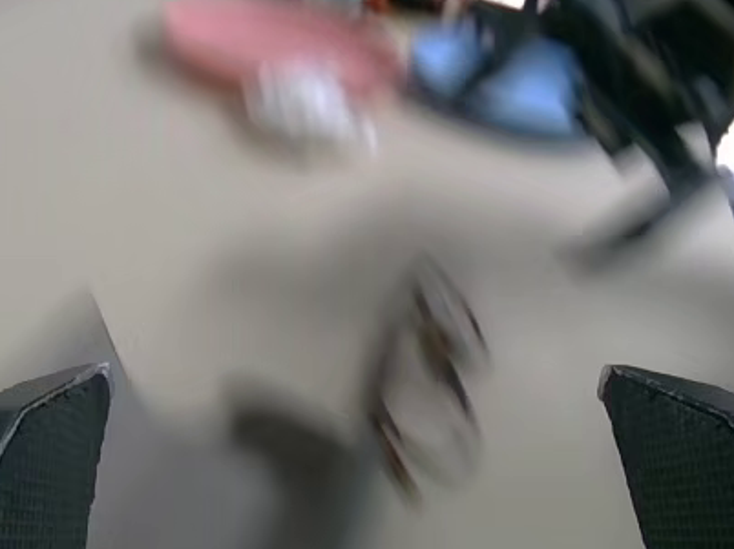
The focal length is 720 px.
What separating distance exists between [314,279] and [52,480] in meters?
0.268

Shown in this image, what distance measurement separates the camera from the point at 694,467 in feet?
0.270

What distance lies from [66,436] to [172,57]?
1.690 ft

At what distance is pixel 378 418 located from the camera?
10.72 inches

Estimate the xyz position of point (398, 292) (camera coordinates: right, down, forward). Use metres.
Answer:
(0.015, 0.009, 0.348)

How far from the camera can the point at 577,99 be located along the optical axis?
305mm

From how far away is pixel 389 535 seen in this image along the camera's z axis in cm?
23.0

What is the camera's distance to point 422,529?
23.5 centimetres

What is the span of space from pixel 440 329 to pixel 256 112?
0.204 meters

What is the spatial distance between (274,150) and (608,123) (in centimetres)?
22.0

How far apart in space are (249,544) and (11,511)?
6.35 inches

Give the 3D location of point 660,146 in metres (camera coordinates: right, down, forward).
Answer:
(0.111, -0.048, 0.292)

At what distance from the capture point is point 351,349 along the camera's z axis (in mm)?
305

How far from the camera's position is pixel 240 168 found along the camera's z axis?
16.69 inches

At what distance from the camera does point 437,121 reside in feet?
1.833

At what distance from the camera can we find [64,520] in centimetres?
7.7

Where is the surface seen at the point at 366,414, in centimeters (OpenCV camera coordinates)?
(-0.1, 5.4, 27.3)
